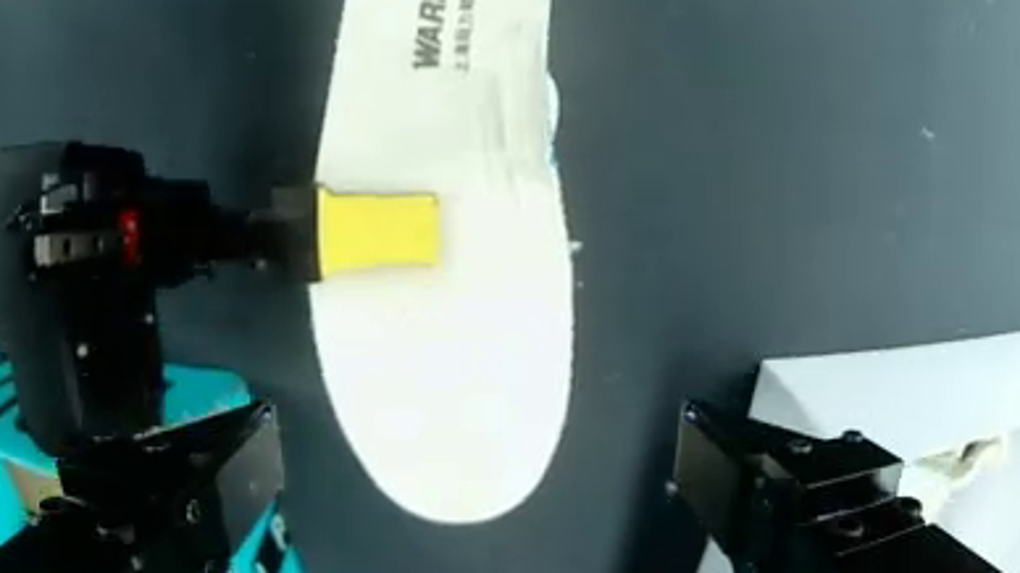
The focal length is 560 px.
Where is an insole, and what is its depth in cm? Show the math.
Pixel: (448, 180)
Opposite edges: (317, 183), (559, 176)
Apparent size = √((559 - 317)² + (183 - 176)²) = 242 px
Real size ≈ 7.6 cm
Depth = focal length × real size / apparent size = 560 × 7.6 / 242 = 17.6 cm
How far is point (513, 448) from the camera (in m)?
0.17
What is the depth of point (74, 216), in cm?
11.9
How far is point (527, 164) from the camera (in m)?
0.17
